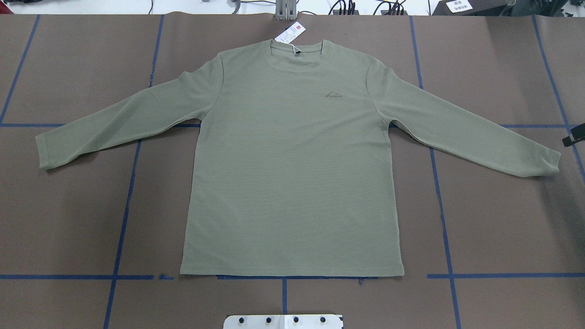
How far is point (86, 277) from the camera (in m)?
0.75
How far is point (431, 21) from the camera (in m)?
1.03
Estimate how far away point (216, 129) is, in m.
0.89
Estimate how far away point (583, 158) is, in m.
0.87
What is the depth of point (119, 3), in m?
1.20
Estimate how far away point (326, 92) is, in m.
0.94
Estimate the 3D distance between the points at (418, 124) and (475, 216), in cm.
28.5
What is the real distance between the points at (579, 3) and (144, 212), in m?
1.64
